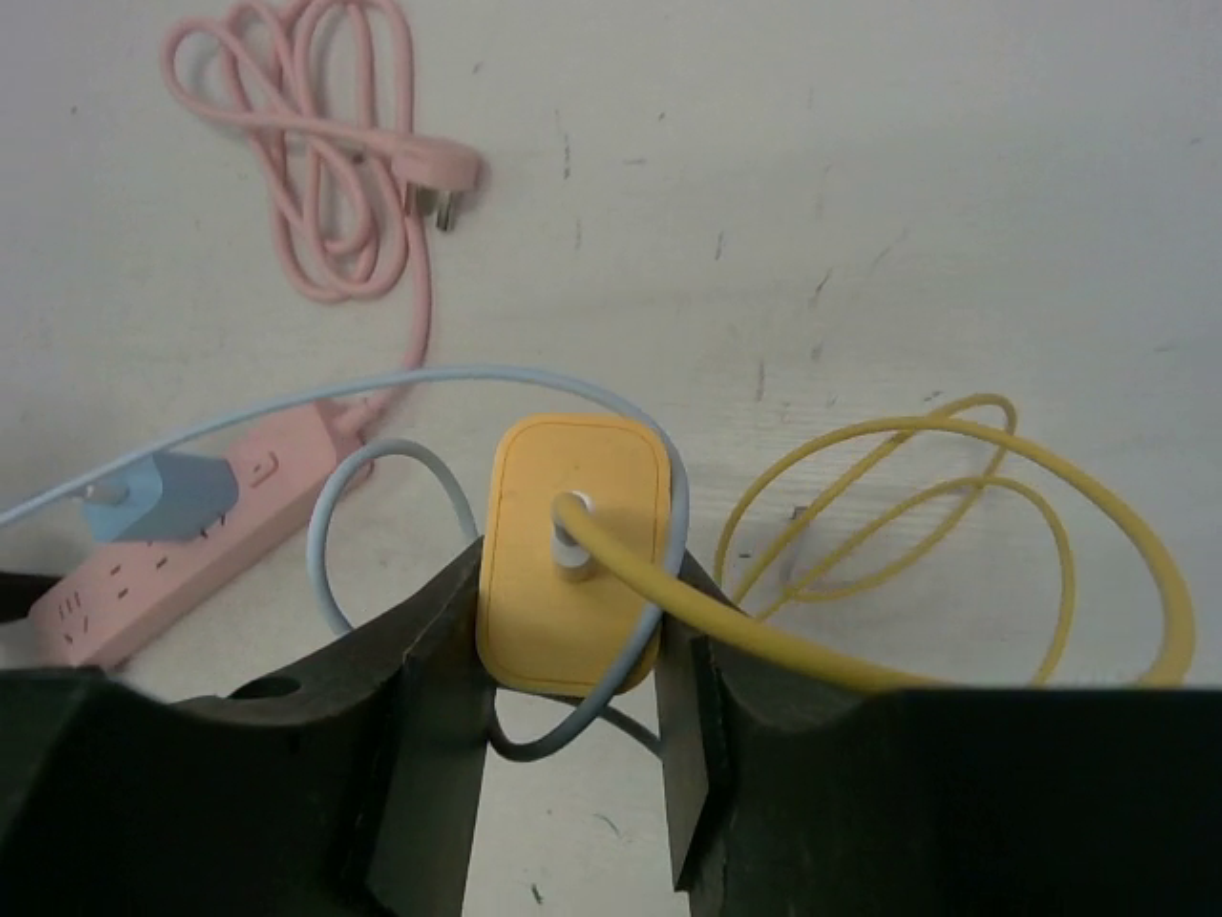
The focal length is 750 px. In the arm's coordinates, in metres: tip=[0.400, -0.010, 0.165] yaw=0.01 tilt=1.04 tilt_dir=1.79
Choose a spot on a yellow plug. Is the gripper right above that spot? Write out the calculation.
Yellow plug: at (602, 621)
Where the gripper would land: (725, 555)
Gap right in the image ≈ 0.018 m, after correcting for the viewing angle (in raw pixels, the point is left of the landing spot)
Gap up in the image ≈ -0.010 m
Image right, in the arm's axes = (cos(yaw), sin(yaw)) = (cos(0.01), sin(0.01)) = (1.000, 0.010)
Image up, in the arm's axes = (-sin(yaw), cos(yaw)) = (-0.010, 1.000)
Move = gap right · image right + gap up · image up = 0.018 · (1.000, 0.010) + (-0.010) · (-0.010, 1.000) = (0.018, -0.010) m
Target = tip + move = (0.400, -0.010) + (0.018, -0.010) = (0.418, -0.020) m
Length of the move = √(0.018² + (-0.010)²) = 0.021 m
Lined up (within 0.02 m)? 0.021 ≥ 0.02, so no
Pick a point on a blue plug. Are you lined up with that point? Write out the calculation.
Blue plug: at (172, 493)
Where the gripper would land: (725, 555)
Gap right in the image ≈ -0.221 m
Gap up in the image ≈ 0.023 m
Image right, in the arm's axes = (cos(yaw), sin(yaw)) = (cos(0.01), sin(0.01)) = (1.000, 0.010)
Image up, in the arm's axes = (-sin(yaw), cos(yaw)) = (-0.010, 1.000)
Move = gap right · image right + gap up · image up = -0.221 · (1.000, 0.010) + 0.023 · (-0.010, 1.000) = (-0.221, 0.021) m
Target = tip + move = (0.400, -0.010) + (-0.221, 0.021) = (0.179, 0.011) m
Length of the move = √((-0.221)² + 0.021²) = 0.222 m
Lined up (within 0.02 m)? 0.222 ≥ 0.02, so no
